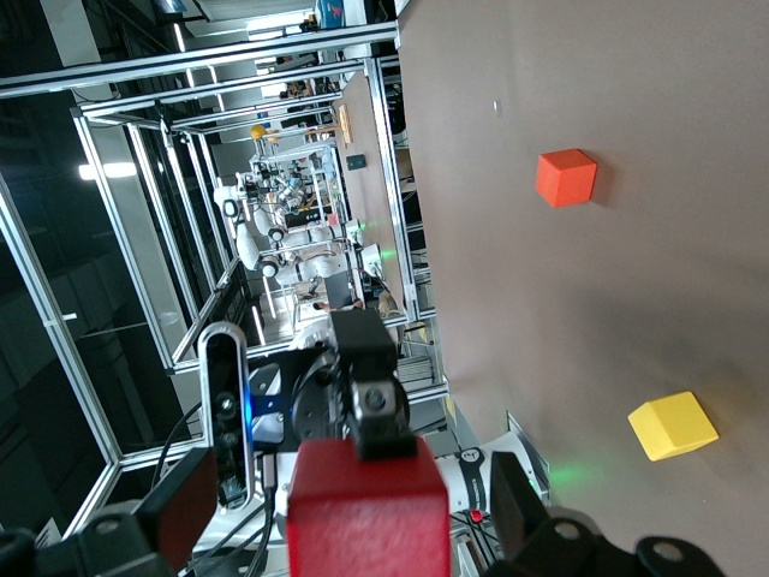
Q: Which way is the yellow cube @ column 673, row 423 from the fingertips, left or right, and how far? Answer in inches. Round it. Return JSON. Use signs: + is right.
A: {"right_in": 11}
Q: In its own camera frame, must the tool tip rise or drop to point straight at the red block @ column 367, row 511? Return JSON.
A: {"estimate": "down"}
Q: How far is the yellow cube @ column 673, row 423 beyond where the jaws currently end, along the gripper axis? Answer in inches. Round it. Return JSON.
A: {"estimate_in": 11}
